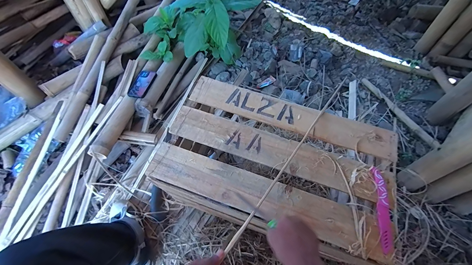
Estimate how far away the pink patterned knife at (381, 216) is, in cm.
49.6
